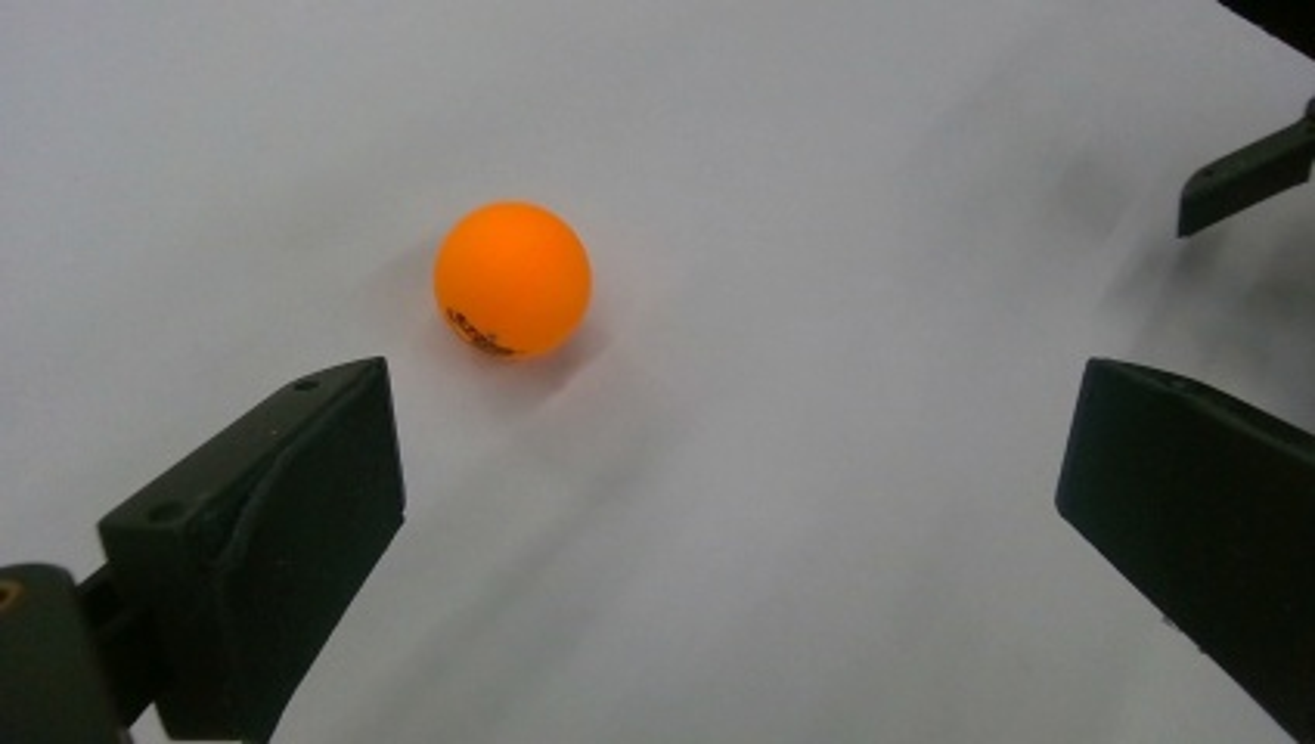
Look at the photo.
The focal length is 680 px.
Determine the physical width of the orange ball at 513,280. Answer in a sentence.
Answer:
To grasp the orange ball at 513,280, the gripper must open about 3.8 cm.
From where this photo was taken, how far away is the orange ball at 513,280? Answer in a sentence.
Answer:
The depth of the orange ball at 513,280 is 16.0 cm.
